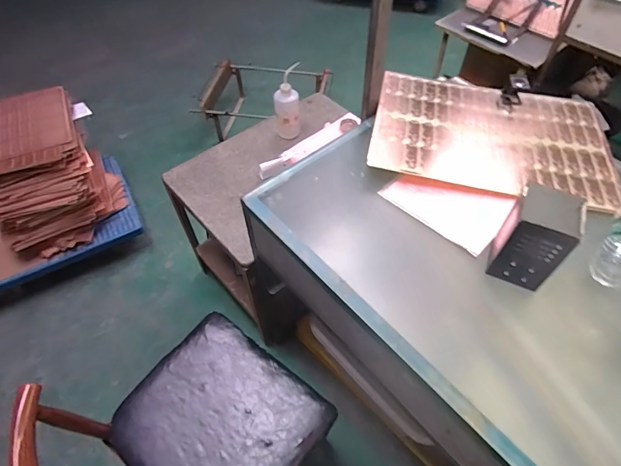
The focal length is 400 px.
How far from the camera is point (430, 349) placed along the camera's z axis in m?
0.816

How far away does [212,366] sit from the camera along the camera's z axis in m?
0.917

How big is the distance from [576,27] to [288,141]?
3.408 feet

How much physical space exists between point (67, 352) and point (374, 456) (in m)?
1.069

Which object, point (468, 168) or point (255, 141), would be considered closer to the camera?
point (468, 168)

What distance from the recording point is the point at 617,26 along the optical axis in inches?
48.41

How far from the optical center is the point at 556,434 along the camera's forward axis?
67.5 cm

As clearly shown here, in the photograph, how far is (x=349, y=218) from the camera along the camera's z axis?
2.664ft

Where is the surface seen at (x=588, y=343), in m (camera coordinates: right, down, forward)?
(0.462, 0.183, 0.662)

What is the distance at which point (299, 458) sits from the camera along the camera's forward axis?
817mm

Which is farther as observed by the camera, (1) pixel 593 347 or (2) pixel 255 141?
(2) pixel 255 141

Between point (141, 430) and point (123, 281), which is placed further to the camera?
point (123, 281)

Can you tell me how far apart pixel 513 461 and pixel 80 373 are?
4.450ft

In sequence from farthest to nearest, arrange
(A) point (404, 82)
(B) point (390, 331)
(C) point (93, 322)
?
1. (C) point (93, 322)
2. (A) point (404, 82)
3. (B) point (390, 331)

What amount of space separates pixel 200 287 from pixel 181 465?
2.416 ft

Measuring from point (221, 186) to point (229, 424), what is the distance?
609 mm

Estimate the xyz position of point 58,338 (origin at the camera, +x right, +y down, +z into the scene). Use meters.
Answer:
(-0.871, 0.364, 1.411)

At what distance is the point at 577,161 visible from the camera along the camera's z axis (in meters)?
0.813

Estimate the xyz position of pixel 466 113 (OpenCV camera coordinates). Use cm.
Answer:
(35.4, -27.2, 90.8)

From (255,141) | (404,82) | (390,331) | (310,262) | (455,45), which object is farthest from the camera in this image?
(455,45)

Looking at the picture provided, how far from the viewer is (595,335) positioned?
25.95 inches

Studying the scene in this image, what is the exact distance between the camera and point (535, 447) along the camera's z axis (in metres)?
0.687

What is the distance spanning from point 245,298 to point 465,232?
799 mm
